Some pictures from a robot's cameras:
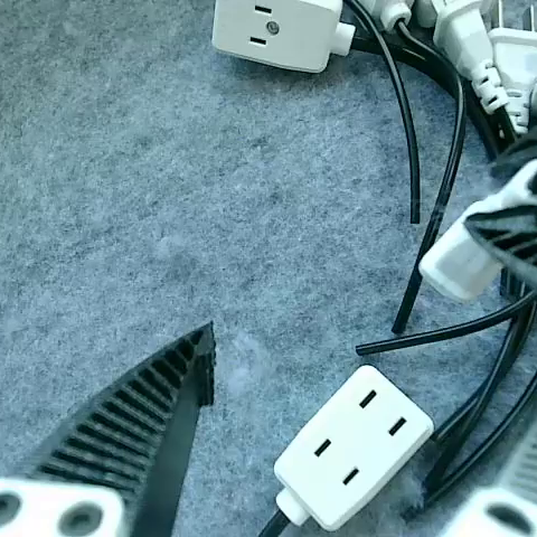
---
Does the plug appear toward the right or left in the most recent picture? Right.
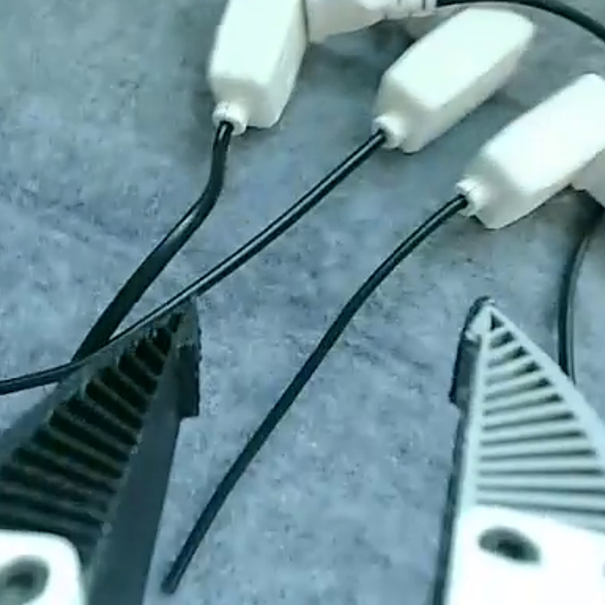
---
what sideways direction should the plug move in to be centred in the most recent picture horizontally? Left.
